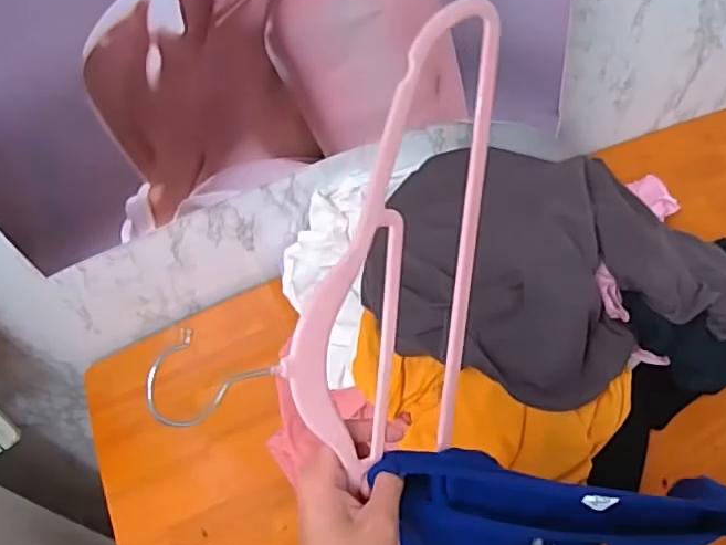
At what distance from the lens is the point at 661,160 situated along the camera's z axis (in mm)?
932

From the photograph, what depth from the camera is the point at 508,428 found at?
734 millimetres

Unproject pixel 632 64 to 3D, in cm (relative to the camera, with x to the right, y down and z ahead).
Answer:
(35.4, -29.3, 84.9)

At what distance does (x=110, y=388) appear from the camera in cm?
88.9

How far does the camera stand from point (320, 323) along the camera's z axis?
36.3 centimetres

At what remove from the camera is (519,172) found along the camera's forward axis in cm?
74.1

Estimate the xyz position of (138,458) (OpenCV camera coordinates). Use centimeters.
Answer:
(-30.0, 22.7, 82.4)

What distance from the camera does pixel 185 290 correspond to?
2.987ft

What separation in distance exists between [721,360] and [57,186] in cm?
77.7

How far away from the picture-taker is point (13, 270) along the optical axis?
75.7 centimetres

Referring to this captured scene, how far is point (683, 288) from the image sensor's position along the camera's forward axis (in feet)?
2.305

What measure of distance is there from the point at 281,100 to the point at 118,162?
0.191m

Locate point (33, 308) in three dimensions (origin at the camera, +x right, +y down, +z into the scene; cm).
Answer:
(-43.9, 3.7, 82.0)

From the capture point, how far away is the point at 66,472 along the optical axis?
1.129 m
